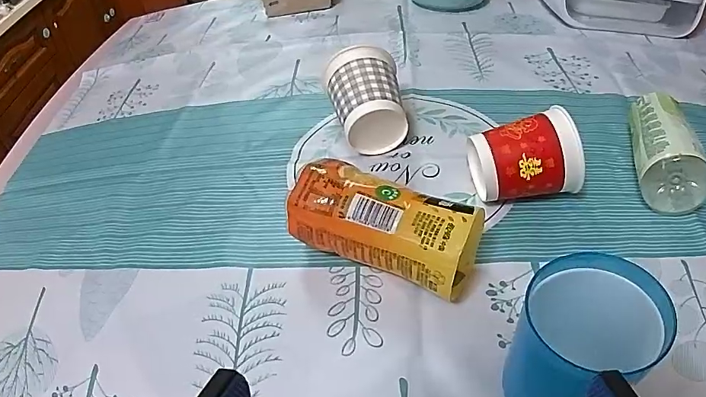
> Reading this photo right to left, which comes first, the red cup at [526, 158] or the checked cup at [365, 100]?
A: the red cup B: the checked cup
A: the red cup
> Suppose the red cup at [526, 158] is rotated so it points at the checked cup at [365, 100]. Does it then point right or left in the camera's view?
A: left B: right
A: left
